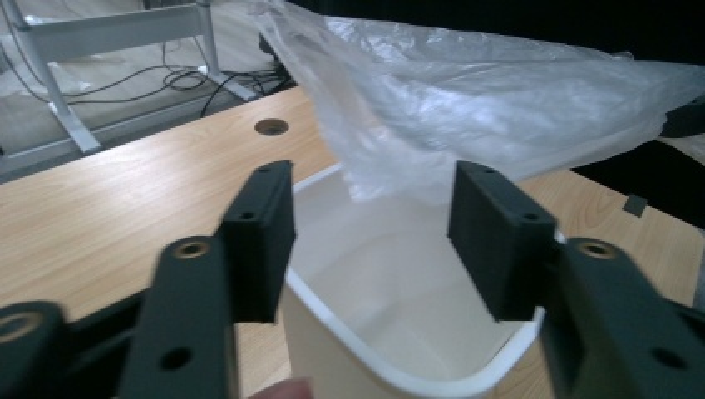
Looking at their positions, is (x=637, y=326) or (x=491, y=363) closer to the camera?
(x=637, y=326)

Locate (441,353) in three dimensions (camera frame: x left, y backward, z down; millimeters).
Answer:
(-70, -277, 119)

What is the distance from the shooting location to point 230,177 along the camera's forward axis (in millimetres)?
434

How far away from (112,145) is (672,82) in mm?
1730

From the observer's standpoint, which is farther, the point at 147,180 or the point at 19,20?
the point at 19,20

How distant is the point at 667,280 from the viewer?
366 millimetres

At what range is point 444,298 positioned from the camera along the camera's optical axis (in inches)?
10.33

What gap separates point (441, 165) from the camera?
0.531 ft

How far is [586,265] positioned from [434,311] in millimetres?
221

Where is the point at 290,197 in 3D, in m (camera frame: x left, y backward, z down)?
(0.017, -0.101, 0.000)

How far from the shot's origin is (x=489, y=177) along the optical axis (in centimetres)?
9.7

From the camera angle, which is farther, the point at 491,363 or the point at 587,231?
the point at 587,231

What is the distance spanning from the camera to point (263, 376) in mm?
264

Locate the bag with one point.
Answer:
(466, 100)

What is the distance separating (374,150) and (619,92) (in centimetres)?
12.7

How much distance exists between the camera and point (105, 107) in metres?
1.681

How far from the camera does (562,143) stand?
0.548 feet

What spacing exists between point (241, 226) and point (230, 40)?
267.4 centimetres

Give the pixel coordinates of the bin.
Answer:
(416,376)
